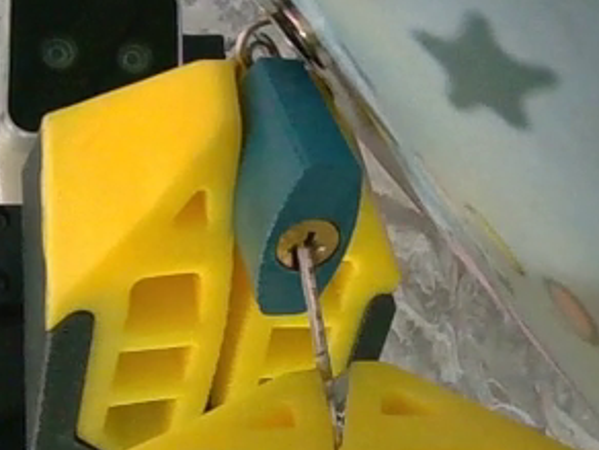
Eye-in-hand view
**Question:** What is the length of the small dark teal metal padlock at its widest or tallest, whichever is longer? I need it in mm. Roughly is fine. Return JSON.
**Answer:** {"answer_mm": 33}

